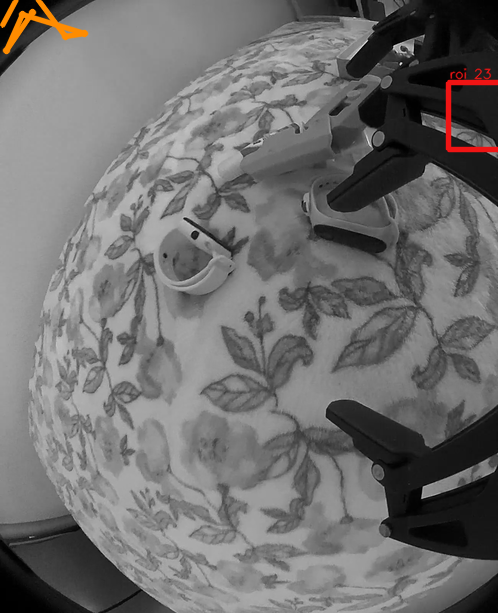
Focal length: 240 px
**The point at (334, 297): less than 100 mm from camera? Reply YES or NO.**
NO

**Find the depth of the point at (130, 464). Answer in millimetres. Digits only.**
164

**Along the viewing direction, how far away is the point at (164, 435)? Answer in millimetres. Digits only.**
156

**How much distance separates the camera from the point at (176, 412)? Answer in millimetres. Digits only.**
156

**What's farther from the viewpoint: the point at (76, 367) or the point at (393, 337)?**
point at (76, 367)

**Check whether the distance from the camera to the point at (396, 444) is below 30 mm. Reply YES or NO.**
NO

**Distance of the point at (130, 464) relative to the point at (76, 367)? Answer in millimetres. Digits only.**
134

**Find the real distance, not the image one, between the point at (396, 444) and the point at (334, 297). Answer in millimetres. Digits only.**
90

